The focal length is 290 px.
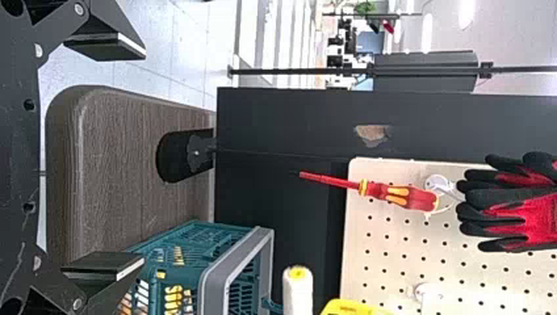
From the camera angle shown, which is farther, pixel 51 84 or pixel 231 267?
pixel 51 84

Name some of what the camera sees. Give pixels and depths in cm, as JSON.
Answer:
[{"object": "red screwdriver", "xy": [377, 190], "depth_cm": 38.1}]

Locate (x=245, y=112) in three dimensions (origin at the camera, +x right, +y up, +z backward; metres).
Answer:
(-0.067, 0.087, -0.561)

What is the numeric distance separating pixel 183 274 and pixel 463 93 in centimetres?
52.8

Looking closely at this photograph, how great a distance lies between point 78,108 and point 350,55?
4.469 m

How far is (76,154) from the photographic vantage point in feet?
0.924

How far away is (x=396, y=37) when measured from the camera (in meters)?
4.102

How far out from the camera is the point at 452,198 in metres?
0.444

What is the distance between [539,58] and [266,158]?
4.827m

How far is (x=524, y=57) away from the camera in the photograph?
3.727 metres

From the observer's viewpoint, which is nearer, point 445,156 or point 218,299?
point 218,299

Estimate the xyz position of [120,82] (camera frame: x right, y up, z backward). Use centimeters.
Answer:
(-56.8, 26.8, -101.2)

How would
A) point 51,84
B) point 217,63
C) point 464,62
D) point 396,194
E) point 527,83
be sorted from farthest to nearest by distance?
point 527,83 > point 464,62 > point 217,63 > point 51,84 > point 396,194

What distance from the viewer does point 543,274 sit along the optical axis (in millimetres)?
425

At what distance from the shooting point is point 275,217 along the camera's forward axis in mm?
552

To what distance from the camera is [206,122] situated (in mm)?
552

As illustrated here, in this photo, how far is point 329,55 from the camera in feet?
14.291

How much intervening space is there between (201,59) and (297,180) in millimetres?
1244
